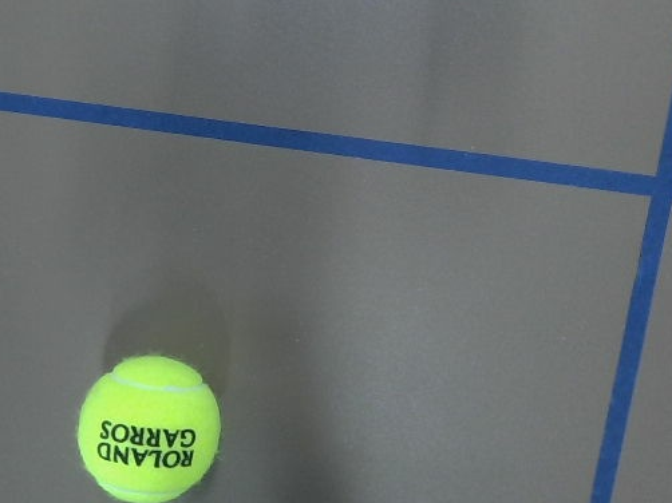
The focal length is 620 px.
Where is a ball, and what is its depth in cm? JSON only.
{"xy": [147, 432], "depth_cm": 27.6}
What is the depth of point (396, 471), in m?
0.329
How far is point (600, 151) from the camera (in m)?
0.303
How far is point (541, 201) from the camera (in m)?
0.309
